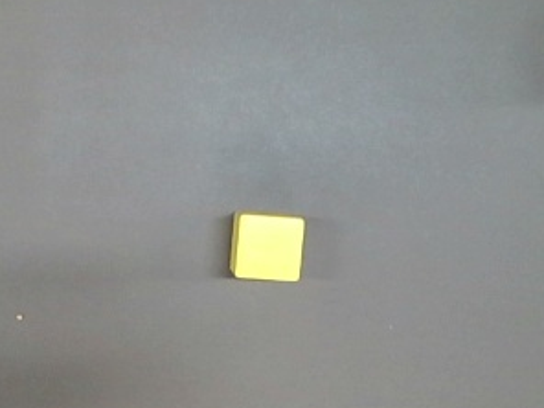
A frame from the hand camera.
How far does the spot at pixel column 45, row 208 sit from the spot at pixel column 52, row 10 (inches)? It's about 6.2 inches.
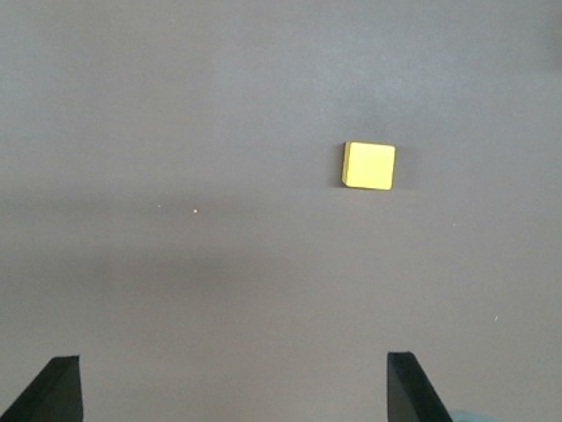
How far does the spot at pixel column 101, row 390 sit from the spot at pixel column 279, row 51 (inches)? It's about 18.9 inches.
